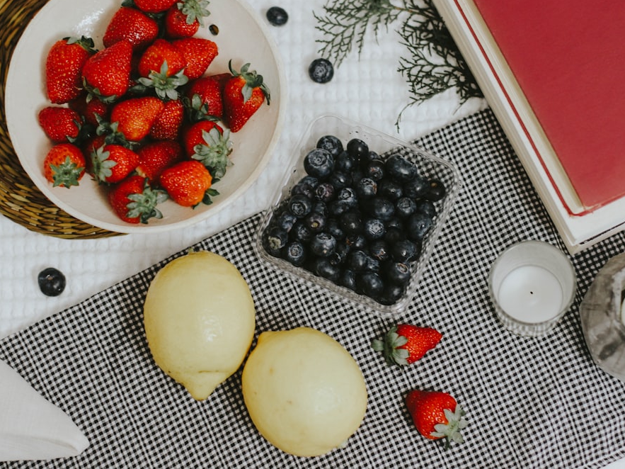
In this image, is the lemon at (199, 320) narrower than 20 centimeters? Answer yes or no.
Yes

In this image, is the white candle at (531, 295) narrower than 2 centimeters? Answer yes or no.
No

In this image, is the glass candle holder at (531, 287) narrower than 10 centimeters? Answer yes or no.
Yes

